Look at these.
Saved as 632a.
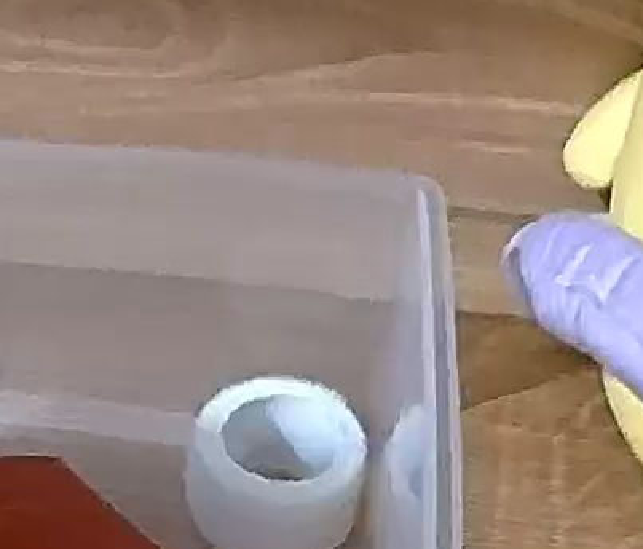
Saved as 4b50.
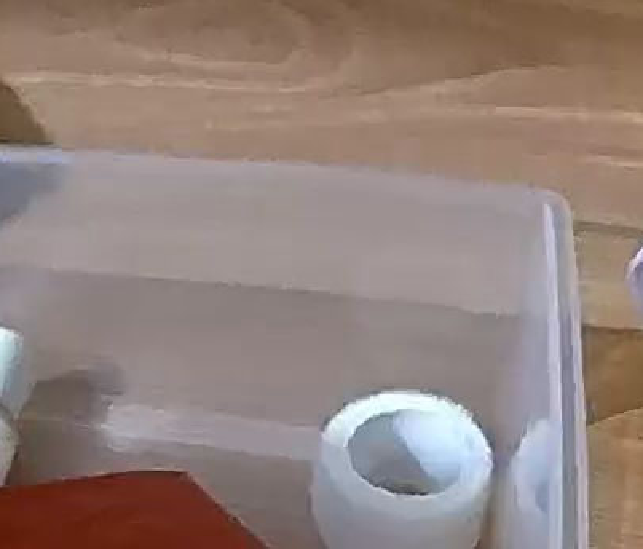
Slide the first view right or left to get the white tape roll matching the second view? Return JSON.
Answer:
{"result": "right"}
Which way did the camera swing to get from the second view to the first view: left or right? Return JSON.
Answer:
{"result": "right"}
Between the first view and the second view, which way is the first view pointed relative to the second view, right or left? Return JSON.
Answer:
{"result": "right"}
